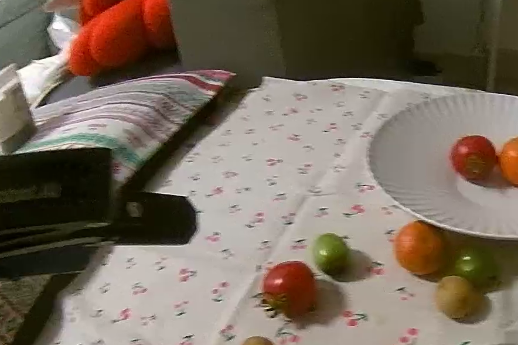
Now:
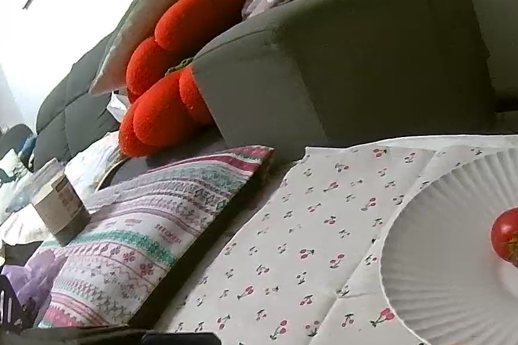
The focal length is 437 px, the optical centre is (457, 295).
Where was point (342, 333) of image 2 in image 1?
[318, 222]
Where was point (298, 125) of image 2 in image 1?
[258, 57]
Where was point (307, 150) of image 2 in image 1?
[265, 80]
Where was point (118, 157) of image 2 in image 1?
[58, 78]
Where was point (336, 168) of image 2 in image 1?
[294, 97]
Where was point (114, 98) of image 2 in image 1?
[57, 19]
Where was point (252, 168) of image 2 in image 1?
[214, 89]
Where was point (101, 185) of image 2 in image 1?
[39, 104]
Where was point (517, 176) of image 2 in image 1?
[468, 114]
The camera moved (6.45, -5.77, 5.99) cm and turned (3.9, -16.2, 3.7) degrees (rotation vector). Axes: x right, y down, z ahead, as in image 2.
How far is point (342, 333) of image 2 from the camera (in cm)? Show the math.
Match in image 1: (318, 222)
Lens distortion: too large to triangulate
Estimated depth: about 30.0 cm
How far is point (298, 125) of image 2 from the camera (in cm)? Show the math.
Match in image 1: (258, 57)
Lens distortion: too large to triangulate
Estimated depth: about 48.7 cm
